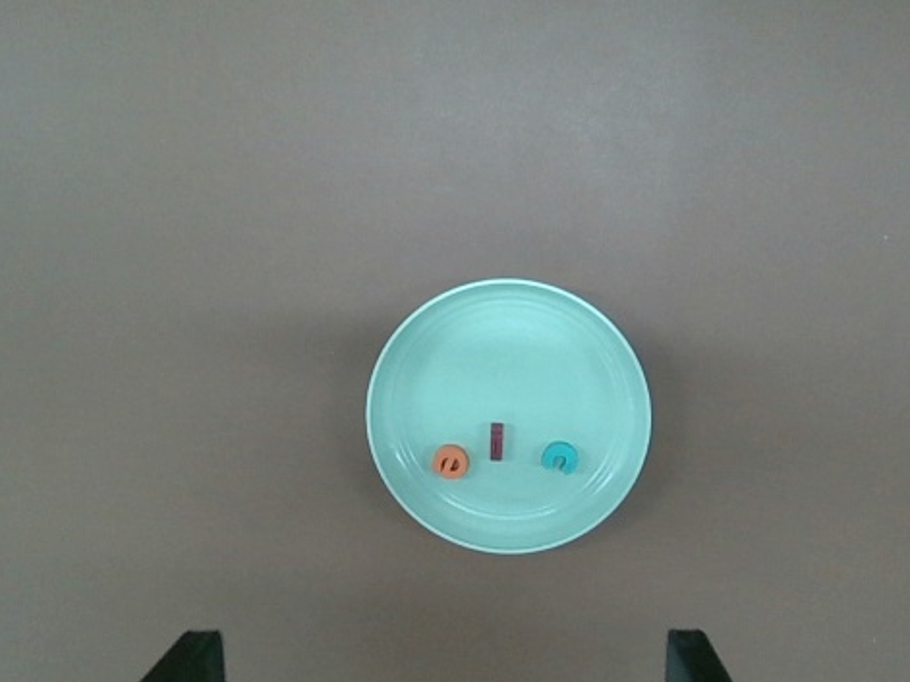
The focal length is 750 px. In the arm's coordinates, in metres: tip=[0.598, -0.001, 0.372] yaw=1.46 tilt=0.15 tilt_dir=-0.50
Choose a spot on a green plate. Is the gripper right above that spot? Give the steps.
Green plate: at (516, 354)
Where the gripper would land: (510, 332)
Error right in the image ~ 0.004 m
Error up in the image ~ -0.016 m
Image right, in the arm's axes = (cos(yaw), sin(yaw)) = (cos(1.46), sin(1.46)) = (0.111, 0.994)
Image up, in the arm's axes = (-sin(yaw), cos(yaw)) = (-0.994, 0.111)
Move = error right * image right + error up * image up = 0.004 * (0.111, 0.994) + (-0.016) * (-0.994, 0.111) = (0.016, 0.002) m
New position = tip + move = (0.598, -0.001) + (0.016, 0.002) = (0.614, 0.001) m
Distance to move = sqrt(0.016**2 + 0.002**2) = 0.016 m
Lined up (within 0.02 m)? 0.016 < 0.02, so yes
